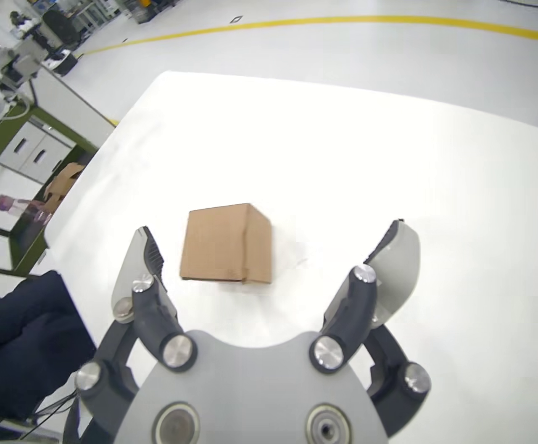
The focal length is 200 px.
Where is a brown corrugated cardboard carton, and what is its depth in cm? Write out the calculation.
Position in the image: (56, 190)
Edges: (44, 208), (75, 163)
Apparent span = √((75 - 44)² + (208 - 163)²) = 55 px
True span ≈ 23.6 cm
Depth = focal length × true span / apparent span = 200 × 23.6 / 55 = 85.8 cm
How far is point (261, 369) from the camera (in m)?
0.055
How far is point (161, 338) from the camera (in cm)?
6.4
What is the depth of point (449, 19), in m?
1.077
